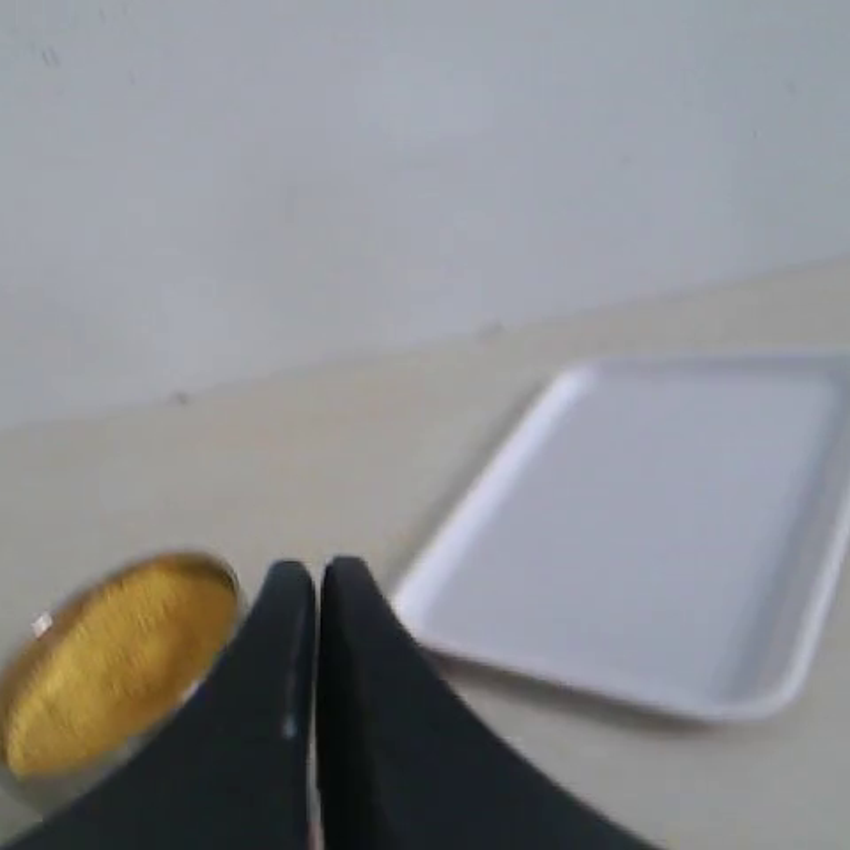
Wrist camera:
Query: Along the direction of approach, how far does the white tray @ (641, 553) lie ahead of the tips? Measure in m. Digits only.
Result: 0.276
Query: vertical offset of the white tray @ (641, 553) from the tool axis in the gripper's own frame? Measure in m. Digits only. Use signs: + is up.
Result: -0.157
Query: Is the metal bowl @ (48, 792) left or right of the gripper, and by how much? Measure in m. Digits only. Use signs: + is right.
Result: -0.113
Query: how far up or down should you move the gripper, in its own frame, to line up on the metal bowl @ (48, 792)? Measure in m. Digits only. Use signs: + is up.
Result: -0.218
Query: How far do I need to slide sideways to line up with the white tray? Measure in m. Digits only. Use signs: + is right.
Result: +0.162
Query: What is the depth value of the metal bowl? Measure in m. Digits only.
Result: 0.372
